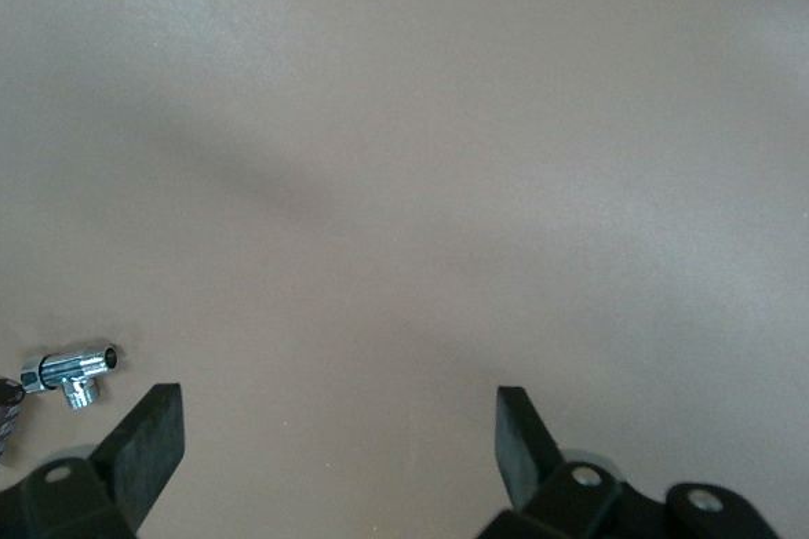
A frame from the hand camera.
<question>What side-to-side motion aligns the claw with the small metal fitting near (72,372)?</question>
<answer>Around 0.191 m left.</answer>
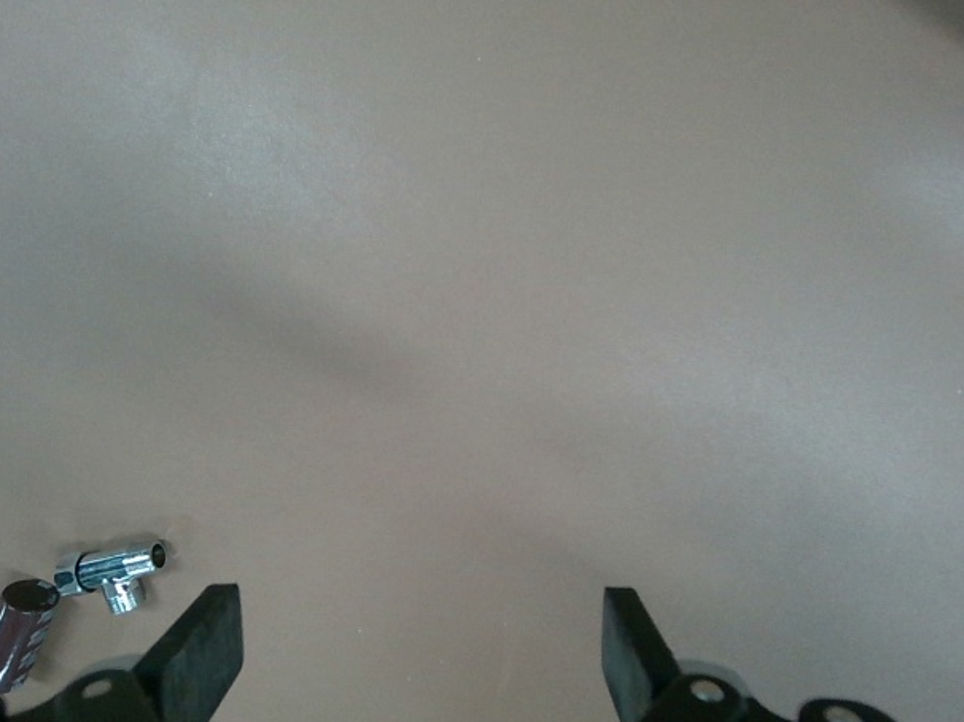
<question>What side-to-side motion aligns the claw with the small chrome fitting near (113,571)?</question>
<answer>Around 0.191 m left.</answer>
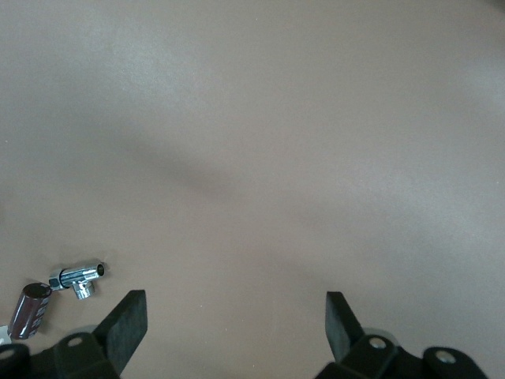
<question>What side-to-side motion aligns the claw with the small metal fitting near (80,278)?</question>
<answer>Around 0.194 m left.</answer>
